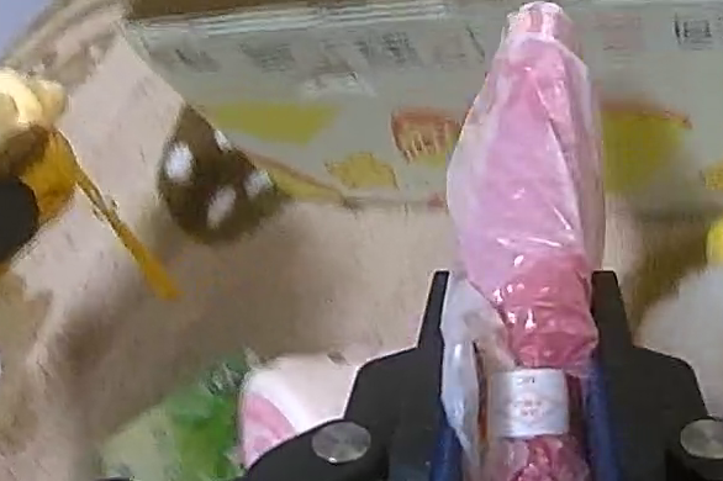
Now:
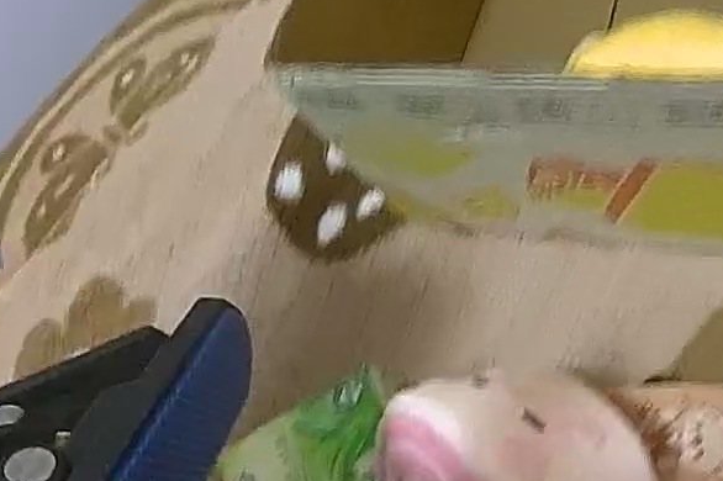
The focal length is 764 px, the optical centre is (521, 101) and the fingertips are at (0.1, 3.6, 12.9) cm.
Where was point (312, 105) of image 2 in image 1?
[171, 68]
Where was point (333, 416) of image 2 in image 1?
[209, 402]
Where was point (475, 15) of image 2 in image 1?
out of view
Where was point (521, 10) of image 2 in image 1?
out of view
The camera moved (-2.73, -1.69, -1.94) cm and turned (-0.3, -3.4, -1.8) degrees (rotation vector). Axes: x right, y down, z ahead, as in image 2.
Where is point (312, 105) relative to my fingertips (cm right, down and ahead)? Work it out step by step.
Same point in image 1: (171, 68)
Lens distortion: too large to triangulate
Estimated depth ≈ 24.3 cm
Right of the camera ≈ -6.8 cm
Down from the camera ≈ 0.1 cm
Offset = (right, down, depth) - fingertips = (-6.8, 0.1, 24.3) - (0.1, 3.6, 12.9) = (-6.9, -3.5, 11.4) cm
Is that point where the fingertips would close? no
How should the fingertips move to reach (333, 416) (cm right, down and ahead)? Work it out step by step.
Same point in image 1: (209, 402)
Lens distortion: too large to triangulate
Estimated depth ≈ 24.7 cm
Right of the camera ≈ -6.6 cm
Down from the camera ≈ 11.1 cm
Offset = (right, down, depth) - fingertips = (-6.6, 11.1, 24.7) - (0.1, 3.6, 12.9) = (-6.7, 7.5, 11.8) cm
Is that point where the fingertips would close? no
